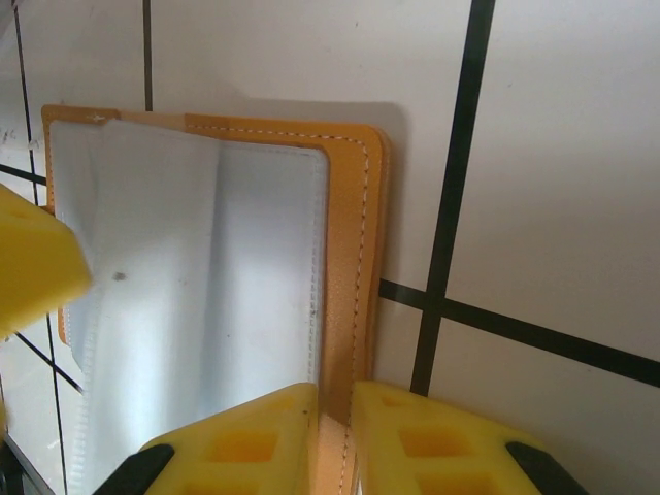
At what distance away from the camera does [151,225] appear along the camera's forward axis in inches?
4.48

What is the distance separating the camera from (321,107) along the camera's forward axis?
88 mm

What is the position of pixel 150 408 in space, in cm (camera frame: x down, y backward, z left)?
(5.0, -13.0, 5.8)

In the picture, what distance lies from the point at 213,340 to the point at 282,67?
0.232 feet

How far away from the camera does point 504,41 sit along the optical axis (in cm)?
6.5

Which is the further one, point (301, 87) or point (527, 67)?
point (301, 87)

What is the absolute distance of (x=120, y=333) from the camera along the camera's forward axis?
13.0 centimetres

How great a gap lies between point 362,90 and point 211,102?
0.047 m

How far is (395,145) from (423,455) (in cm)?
5.7

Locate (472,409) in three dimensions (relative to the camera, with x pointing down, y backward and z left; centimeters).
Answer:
(3.1, -7.8, -2.8)

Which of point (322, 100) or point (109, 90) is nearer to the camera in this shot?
point (322, 100)

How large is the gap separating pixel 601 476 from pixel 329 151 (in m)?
0.075

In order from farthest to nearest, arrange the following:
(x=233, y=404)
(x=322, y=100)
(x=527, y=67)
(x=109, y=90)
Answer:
(x=109, y=90)
(x=233, y=404)
(x=322, y=100)
(x=527, y=67)

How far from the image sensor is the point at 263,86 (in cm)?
9.6

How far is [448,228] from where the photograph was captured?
0.075 metres

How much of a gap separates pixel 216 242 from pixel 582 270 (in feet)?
0.257

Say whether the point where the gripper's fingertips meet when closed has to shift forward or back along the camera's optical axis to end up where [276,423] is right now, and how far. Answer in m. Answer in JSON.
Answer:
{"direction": "back", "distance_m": 0.022}

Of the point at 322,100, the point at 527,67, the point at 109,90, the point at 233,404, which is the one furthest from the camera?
the point at 109,90

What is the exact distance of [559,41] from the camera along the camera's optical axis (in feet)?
0.198

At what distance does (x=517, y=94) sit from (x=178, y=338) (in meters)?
0.102

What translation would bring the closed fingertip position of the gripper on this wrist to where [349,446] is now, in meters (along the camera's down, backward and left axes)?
(0.010, 0.000, -0.002)

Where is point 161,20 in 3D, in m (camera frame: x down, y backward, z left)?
(-0.066, -0.115, 0.048)

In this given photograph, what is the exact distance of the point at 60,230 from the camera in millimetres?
87

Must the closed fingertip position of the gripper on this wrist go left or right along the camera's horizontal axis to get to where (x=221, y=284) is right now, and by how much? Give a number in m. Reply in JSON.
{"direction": "left", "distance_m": 0.030}

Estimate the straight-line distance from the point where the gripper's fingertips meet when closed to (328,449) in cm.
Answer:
1.3

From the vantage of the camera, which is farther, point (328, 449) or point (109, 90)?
point (109, 90)

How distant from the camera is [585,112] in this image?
0.197 feet
